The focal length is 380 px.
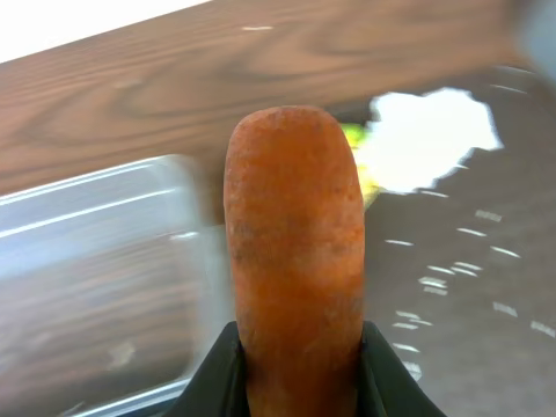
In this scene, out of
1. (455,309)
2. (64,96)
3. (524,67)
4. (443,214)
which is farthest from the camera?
(64,96)

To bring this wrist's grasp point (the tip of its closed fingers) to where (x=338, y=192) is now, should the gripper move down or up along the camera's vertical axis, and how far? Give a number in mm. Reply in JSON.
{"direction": "up", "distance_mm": 37}

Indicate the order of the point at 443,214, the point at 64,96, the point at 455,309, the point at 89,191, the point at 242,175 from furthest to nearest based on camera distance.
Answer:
the point at 64,96 > the point at 443,214 > the point at 455,309 > the point at 89,191 > the point at 242,175

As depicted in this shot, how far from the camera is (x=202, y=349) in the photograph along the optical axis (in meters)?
0.279

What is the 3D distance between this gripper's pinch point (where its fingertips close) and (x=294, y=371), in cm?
2.4

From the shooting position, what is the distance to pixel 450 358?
0.255m

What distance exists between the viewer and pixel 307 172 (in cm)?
7.0

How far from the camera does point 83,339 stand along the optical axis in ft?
0.957

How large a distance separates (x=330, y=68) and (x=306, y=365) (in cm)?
33.3

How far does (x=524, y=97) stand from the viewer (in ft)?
1.046

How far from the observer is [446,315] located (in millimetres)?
265

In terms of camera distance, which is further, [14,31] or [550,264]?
[14,31]

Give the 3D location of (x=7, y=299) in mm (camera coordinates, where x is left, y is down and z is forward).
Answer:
(210, 71, 308)

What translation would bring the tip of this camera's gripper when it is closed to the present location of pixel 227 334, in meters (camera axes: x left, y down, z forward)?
(0.018, -0.006, -0.011)

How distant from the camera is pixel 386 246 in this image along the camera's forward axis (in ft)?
0.944

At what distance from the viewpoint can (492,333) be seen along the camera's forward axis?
25.6 centimetres

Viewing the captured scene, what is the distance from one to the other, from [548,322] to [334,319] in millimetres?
265

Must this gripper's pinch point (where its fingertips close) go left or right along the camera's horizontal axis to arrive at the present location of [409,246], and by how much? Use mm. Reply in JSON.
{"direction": "right", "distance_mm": 96}

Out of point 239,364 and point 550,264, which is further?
point 550,264

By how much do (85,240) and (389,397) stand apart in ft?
0.897

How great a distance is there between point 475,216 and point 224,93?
249mm

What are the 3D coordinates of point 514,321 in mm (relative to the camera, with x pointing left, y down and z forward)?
(-171, 82, 257)

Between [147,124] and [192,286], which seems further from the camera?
[147,124]

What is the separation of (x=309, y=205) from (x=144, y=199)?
20.2 cm

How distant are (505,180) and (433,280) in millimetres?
107

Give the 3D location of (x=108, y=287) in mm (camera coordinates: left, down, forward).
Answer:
(131, 62, 303)

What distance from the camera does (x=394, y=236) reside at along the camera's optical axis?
0.289m
